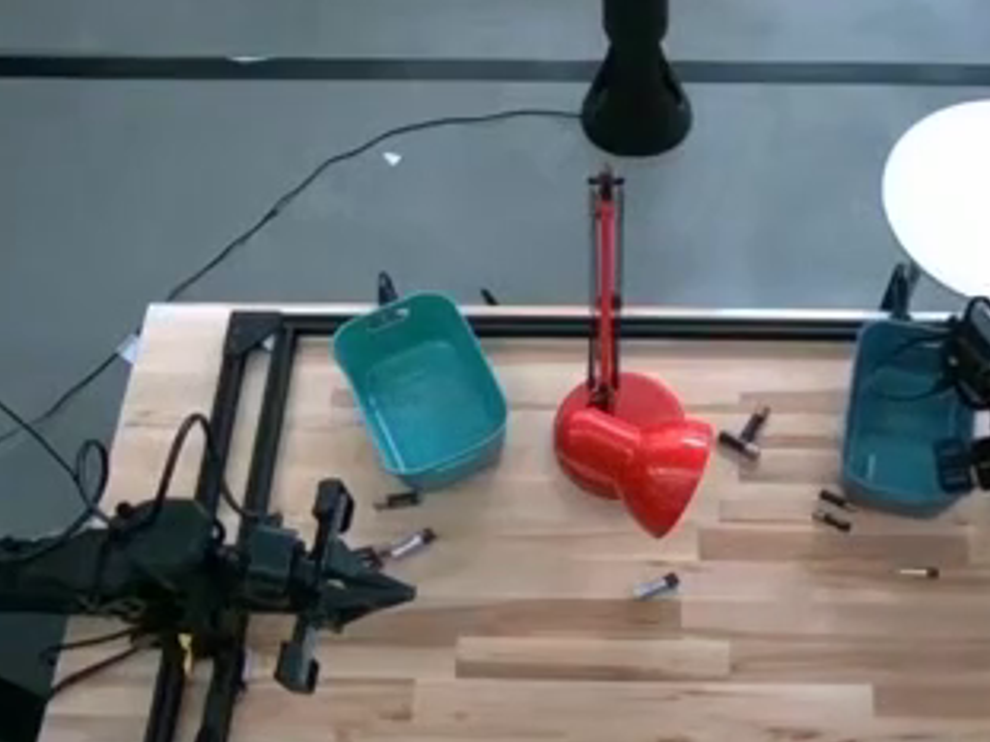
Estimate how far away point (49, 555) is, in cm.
87.1
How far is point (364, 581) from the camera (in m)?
0.866
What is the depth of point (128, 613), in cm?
87.2
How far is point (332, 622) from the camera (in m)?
0.866
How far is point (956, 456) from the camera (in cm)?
103.6
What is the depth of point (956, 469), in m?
1.032
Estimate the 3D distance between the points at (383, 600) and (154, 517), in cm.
19.1
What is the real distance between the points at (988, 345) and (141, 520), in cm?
74.7
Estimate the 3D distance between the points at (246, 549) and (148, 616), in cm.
12.6
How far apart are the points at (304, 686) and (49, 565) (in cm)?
25.1
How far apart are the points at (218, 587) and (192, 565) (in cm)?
5.0
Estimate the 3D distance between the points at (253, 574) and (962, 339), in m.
0.666
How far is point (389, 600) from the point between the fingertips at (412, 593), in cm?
2.0
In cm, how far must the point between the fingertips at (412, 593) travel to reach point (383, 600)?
2.5
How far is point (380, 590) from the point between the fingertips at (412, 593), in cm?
2.7
